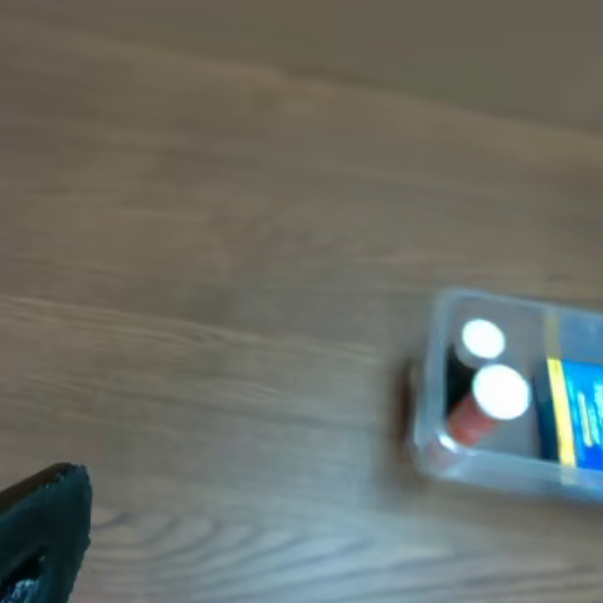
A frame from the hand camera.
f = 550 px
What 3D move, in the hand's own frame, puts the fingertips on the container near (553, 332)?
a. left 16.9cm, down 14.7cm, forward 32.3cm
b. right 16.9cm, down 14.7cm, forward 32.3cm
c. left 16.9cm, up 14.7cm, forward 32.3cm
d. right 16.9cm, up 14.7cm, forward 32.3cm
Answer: b.
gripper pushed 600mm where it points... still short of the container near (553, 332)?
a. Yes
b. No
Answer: b.
